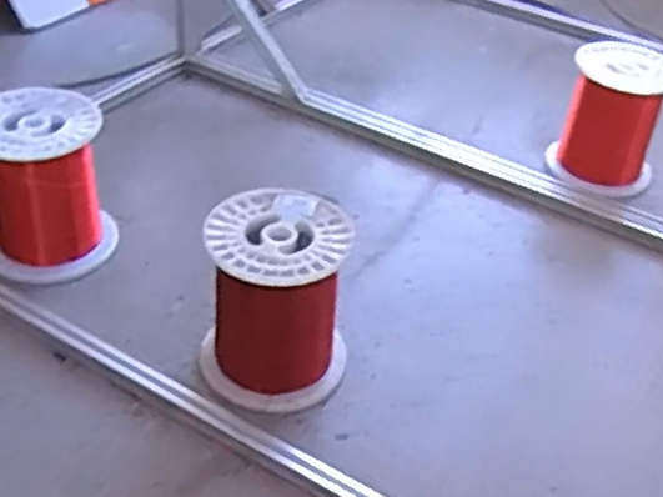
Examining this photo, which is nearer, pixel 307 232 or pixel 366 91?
pixel 307 232

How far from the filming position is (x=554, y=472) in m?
1.168

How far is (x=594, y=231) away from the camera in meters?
1.594

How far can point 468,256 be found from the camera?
150.4 centimetres

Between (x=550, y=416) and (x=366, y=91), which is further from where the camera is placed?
(x=366, y=91)

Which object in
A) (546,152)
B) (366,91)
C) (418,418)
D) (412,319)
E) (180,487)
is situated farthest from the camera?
(366,91)

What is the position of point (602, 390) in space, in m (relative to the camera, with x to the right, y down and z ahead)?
(0.403, 0.211, 1.299)

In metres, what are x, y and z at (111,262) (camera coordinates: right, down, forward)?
(-0.357, 0.023, 1.436)

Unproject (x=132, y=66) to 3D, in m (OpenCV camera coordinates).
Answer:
(-0.427, -0.391, 1.900)

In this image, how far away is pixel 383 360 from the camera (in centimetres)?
129.2

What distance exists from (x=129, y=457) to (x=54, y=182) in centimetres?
43.5

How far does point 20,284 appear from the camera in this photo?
135.8cm

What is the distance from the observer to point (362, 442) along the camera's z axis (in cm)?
119.5

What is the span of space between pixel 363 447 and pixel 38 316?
52.3 cm

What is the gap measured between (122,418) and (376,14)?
1437 mm

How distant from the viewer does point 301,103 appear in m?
1.823

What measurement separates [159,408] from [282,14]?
1255 millimetres

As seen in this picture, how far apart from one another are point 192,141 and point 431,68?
0.685 metres

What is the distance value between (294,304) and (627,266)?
67.0cm

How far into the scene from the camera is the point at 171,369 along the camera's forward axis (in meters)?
1.271

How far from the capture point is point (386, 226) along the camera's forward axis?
1542mm

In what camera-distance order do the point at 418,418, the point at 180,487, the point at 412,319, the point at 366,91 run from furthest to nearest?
the point at 366,91
the point at 412,319
the point at 418,418
the point at 180,487

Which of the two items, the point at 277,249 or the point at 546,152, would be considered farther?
the point at 546,152
